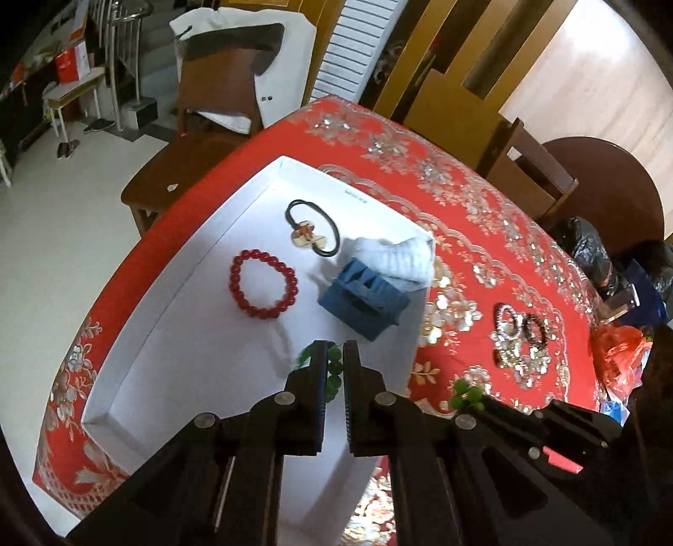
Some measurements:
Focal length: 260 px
Starting at the blue stand located at (365, 302) in the picture, would you move down or up to reach the white cloth located at (284, 80)?
Answer:
up
Is the blue stand located at (365, 302) too wide to fit between gripper fingers that open to 3 inches?
Answer:
no
With respect to the image's vertical axis, is the white cloth located at (284, 80) displaced down or up from the white box located at (188, 353)?
Answer:
up
To bring the white box located at (188, 353) to the blue stand located at (365, 302), should the robot move it toward the left or the right side of the image?
Answer:
right
Is the white cloth located at (284, 80) a place that the blue stand located at (365, 302) reaches by moving closer to the camera or farther from the camera?
Answer:
farther
To get the white cloth located at (284, 80) over to the white box located at (188, 353), would it have to move closer to the camera or farther from the camera?
Answer:
closer
